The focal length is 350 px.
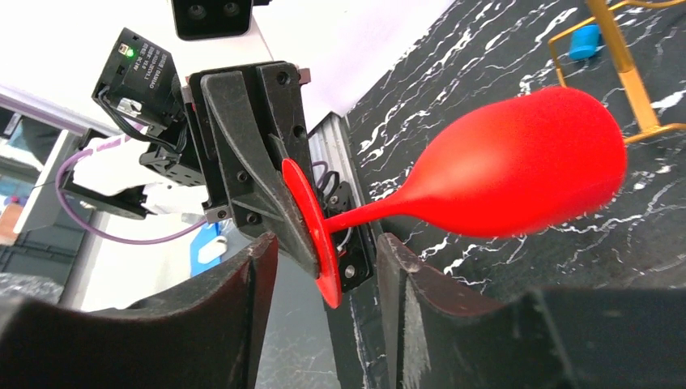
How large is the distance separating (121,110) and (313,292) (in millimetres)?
436

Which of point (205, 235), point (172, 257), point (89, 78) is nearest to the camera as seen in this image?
point (89, 78)

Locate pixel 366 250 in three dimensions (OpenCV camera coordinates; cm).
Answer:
(3.7, 8.7, 55.0)

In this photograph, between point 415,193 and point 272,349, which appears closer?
point 415,193

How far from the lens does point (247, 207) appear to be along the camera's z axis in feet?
0.690

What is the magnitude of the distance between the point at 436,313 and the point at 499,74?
49.7 centimetres

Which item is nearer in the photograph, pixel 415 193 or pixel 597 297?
pixel 597 297

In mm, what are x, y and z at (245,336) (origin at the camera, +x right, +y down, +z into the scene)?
(-28, 40, 98)

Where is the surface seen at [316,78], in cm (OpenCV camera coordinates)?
(-5.3, -23.1, 70.0)

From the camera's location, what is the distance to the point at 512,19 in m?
0.495

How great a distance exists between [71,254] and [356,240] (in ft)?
7.113

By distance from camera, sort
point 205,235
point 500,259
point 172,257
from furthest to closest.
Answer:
1. point 172,257
2. point 205,235
3. point 500,259

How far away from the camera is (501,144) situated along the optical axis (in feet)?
0.560

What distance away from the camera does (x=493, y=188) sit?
17.1 centimetres

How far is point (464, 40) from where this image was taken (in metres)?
0.553

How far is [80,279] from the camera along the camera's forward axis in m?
1.969

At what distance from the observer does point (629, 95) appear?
1.003 feet

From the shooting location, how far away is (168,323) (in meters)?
0.055

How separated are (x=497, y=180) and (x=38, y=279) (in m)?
2.411

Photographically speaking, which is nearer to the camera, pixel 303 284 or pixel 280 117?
pixel 280 117

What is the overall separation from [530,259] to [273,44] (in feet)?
1.773

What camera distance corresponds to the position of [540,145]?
169 millimetres

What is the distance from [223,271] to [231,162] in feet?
0.402
